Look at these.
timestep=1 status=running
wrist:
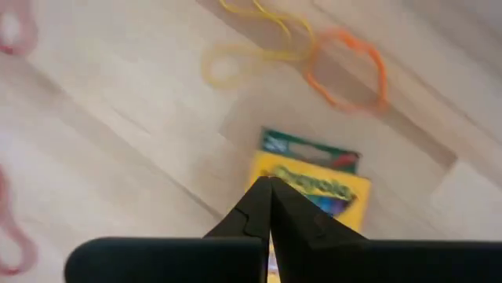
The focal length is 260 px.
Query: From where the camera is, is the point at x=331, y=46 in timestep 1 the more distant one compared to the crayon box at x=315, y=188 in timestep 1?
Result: Yes
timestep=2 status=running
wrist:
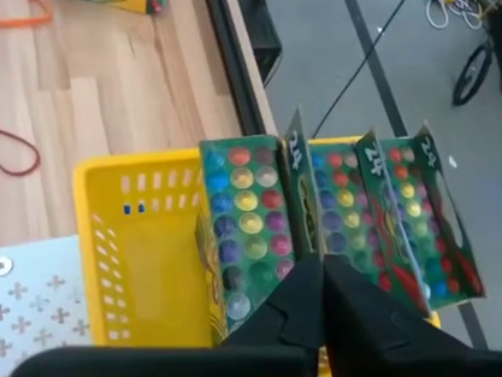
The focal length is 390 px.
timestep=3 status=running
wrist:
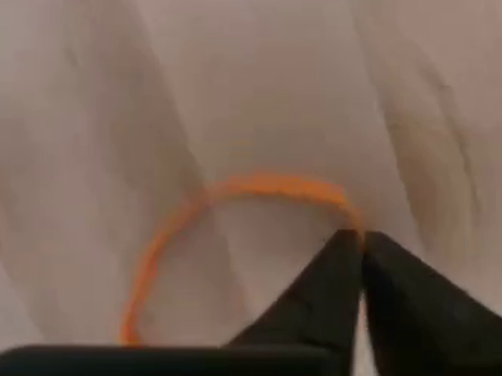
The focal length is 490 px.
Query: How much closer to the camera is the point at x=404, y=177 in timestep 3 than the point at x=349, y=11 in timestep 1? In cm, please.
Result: 7.9
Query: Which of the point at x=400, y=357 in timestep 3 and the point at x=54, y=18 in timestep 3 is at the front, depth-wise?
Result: point at x=400, y=357 in timestep 3
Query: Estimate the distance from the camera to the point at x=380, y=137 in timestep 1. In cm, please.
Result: 18.1
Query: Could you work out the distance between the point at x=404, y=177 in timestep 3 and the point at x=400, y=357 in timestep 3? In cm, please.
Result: 4.4
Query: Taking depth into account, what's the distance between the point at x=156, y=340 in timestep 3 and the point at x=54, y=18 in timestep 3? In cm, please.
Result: 7.6
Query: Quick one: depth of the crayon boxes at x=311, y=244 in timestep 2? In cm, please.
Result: 12.6
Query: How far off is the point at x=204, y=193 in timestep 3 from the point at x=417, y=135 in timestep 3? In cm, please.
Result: 4.9
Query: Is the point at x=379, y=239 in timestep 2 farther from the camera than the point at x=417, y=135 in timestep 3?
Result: Yes
